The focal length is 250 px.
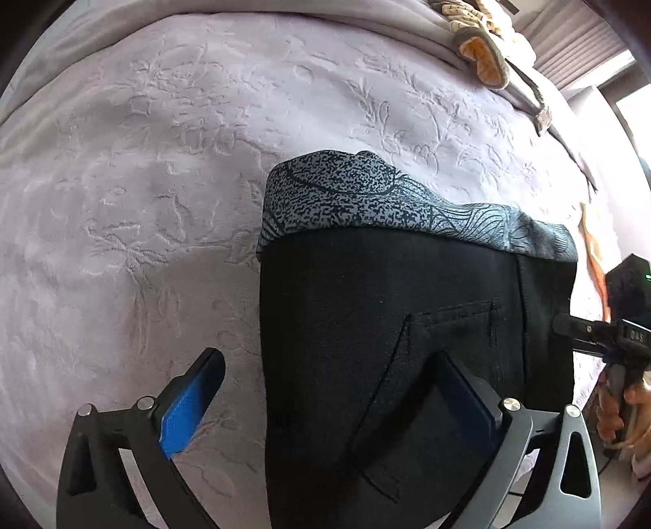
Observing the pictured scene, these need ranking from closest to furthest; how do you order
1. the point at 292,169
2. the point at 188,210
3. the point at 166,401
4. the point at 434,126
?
the point at 166,401 → the point at 292,169 → the point at 188,210 → the point at 434,126

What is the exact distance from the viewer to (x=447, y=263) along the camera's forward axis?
99 mm

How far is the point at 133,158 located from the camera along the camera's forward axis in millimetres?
113

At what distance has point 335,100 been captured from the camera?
0.162 metres

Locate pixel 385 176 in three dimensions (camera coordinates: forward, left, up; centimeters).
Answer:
(9.0, -2.3, 3.9)

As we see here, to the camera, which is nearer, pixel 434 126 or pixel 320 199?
pixel 320 199

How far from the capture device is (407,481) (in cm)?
7.6

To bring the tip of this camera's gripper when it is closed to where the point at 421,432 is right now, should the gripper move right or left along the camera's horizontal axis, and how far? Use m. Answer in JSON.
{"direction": "right", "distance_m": 0.039}

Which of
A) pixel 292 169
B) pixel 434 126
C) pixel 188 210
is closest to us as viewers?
pixel 292 169

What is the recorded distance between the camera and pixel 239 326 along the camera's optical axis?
12.4 centimetres

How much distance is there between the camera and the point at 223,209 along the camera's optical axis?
130 mm

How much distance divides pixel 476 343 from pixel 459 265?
0.044 metres

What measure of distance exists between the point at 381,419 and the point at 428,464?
4.1 cm

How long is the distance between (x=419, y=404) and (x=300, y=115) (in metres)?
0.183

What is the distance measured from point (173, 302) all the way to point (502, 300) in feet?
0.613

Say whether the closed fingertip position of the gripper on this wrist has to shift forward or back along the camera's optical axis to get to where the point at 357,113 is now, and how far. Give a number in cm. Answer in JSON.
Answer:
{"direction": "forward", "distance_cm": 3.5}

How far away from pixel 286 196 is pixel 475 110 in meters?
0.309

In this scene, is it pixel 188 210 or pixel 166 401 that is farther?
pixel 188 210

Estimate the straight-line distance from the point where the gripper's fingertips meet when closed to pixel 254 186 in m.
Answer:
0.096

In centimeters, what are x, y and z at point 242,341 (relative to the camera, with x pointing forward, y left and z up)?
(12.4, 4.5, -3.5)

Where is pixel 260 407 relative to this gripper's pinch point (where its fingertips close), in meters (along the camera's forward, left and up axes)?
(-0.011, 0.036, -0.037)

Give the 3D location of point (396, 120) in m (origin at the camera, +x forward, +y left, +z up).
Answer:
(0.177, -0.059, 0.132)

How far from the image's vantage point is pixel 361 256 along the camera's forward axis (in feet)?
0.268

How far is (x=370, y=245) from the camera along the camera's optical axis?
0.083 meters

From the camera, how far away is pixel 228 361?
120mm

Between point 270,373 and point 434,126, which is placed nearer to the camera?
point 270,373

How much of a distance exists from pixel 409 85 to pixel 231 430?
0.324m
